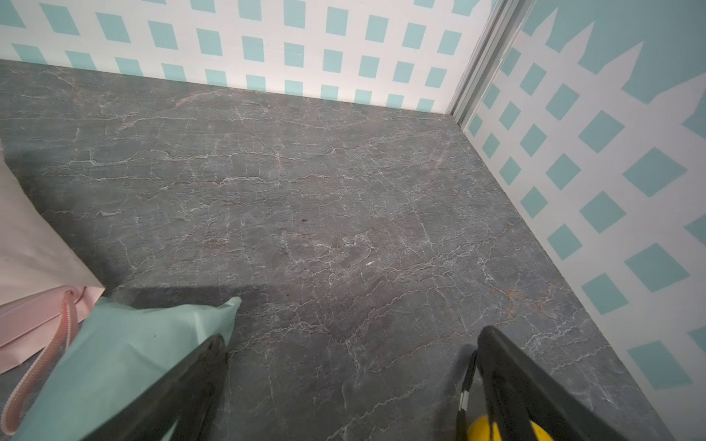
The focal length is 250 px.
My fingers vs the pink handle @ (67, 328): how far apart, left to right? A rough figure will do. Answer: About 16 cm left.
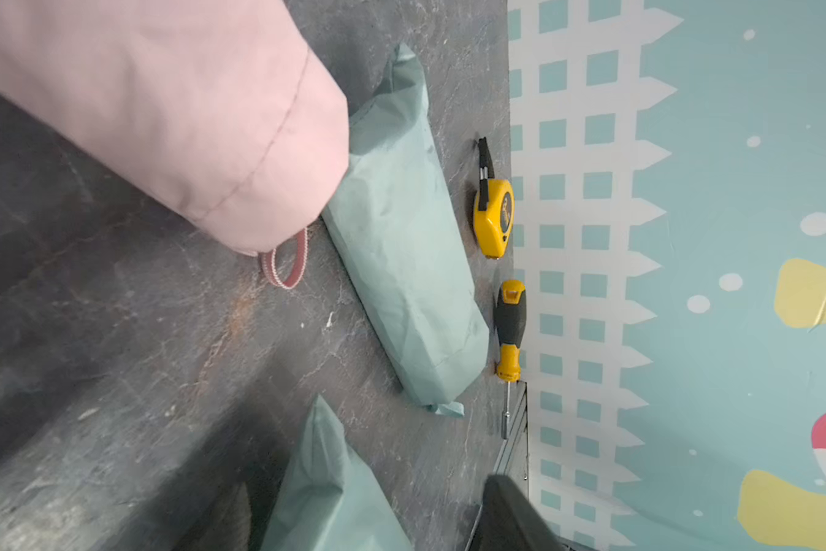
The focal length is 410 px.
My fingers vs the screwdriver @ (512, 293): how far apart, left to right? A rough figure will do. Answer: About 16 cm right.
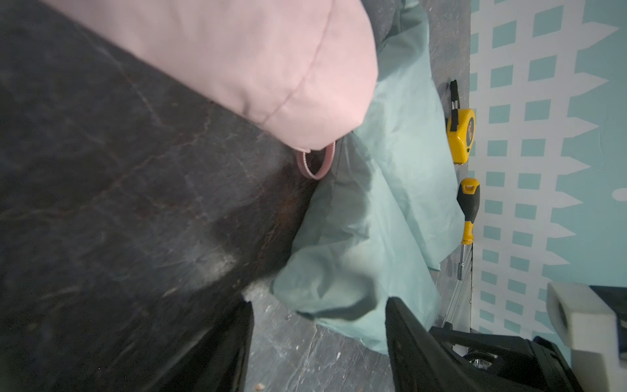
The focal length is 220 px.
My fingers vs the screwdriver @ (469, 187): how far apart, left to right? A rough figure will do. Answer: About 25 cm right.
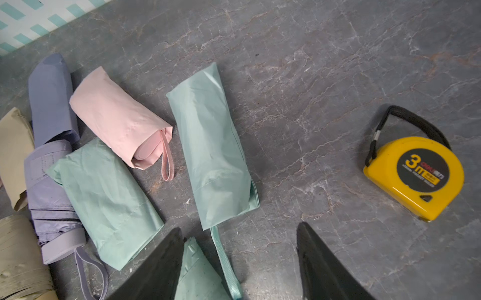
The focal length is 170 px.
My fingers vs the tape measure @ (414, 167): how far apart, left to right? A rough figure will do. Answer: About 15 cm right.
